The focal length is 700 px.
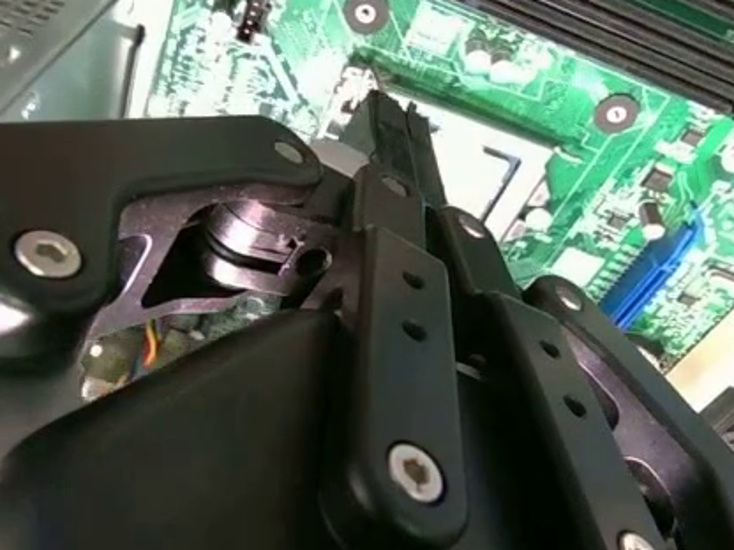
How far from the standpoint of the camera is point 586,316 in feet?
0.43

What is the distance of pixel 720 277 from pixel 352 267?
0.17 metres

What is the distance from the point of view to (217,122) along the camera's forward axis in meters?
0.11

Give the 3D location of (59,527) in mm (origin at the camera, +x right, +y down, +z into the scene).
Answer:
(-25, 20, 54)

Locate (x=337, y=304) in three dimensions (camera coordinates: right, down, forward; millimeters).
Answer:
(-4, 4, 103)

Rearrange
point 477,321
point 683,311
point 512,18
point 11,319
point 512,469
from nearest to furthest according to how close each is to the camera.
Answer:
point 11,319 < point 512,469 < point 477,321 < point 512,18 < point 683,311

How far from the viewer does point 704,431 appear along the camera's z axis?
0.379 feet

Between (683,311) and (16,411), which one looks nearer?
(16,411)

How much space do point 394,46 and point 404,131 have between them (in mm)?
44

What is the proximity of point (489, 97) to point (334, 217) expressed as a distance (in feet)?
0.30

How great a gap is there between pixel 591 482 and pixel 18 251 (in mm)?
68

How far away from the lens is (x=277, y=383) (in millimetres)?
81

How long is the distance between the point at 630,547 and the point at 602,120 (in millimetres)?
148

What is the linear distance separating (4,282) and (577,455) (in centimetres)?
6.7

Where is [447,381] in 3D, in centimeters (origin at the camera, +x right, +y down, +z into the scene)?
(1.0, 1.3, 8.6)

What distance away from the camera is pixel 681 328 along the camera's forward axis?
0.813 ft

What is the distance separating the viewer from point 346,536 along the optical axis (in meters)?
0.07

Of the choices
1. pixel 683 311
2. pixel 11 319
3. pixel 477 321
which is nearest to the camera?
pixel 11 319

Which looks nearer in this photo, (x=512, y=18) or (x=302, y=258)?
(x=302, y=258)

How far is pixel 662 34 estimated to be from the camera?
0.18m

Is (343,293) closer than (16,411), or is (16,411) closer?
(16,411)

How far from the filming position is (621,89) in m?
0.19

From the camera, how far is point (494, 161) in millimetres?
204
